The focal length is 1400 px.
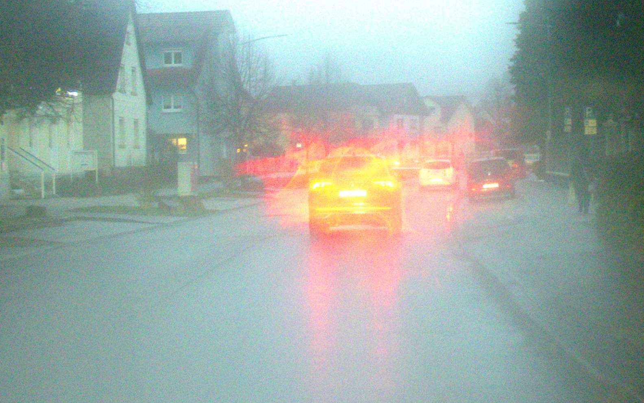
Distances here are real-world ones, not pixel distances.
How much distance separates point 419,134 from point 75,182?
2016cm

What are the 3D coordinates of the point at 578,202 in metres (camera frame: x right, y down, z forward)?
(6.41, 0.03, 34.96)

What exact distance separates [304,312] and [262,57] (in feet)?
185

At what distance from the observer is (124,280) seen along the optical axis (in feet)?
57.9

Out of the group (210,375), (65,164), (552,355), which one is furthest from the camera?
(65,164)

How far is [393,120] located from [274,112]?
19.7 ft

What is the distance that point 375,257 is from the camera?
26.5 metres

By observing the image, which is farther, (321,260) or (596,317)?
(321,260)

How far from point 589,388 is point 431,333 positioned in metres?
3.02

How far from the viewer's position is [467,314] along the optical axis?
13584 millimetres

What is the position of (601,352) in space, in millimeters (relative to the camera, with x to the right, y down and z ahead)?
(2110, 1130, 10546)

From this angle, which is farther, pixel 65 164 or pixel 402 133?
pixel 402 133

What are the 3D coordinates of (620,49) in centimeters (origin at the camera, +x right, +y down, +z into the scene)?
(388, -196, 1810)

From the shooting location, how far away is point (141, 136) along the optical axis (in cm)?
7293

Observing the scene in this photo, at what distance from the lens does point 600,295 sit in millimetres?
14625

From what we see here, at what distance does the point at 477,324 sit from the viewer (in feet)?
42.8

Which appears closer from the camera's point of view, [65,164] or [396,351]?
[396,351]

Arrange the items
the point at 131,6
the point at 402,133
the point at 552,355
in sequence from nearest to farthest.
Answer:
the point at 552,355, the point at 131,6, the point at 402,133

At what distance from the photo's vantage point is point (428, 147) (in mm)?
69482

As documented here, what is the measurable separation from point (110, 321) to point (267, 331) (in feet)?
5.06

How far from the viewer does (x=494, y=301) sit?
1488 centimetres

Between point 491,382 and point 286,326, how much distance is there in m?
3.29

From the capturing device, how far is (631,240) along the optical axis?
21201mm
